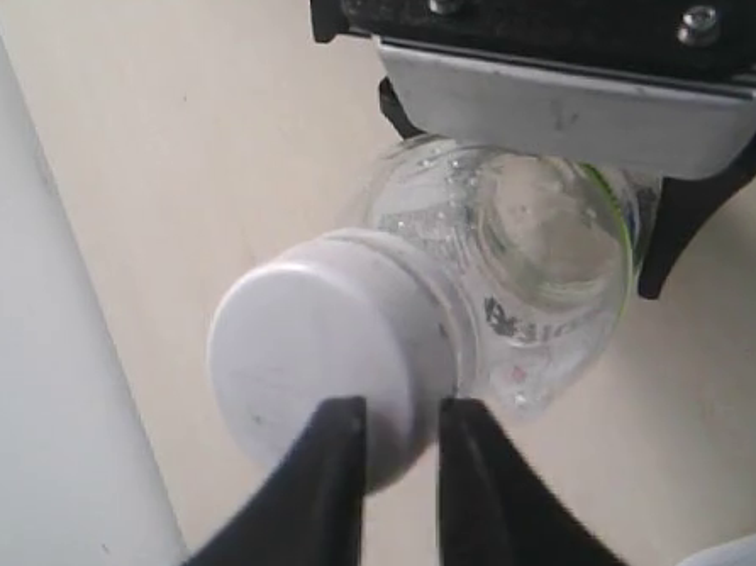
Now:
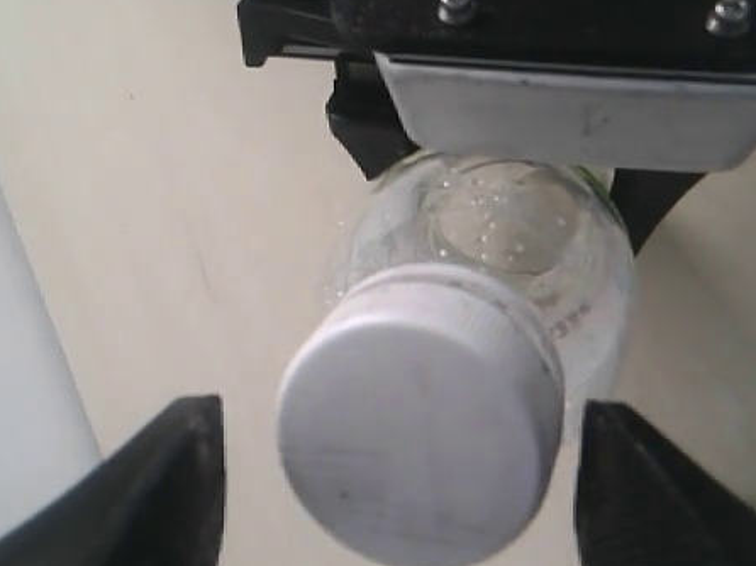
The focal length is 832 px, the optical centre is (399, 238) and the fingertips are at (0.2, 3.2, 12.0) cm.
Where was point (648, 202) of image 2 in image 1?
[690, 209]
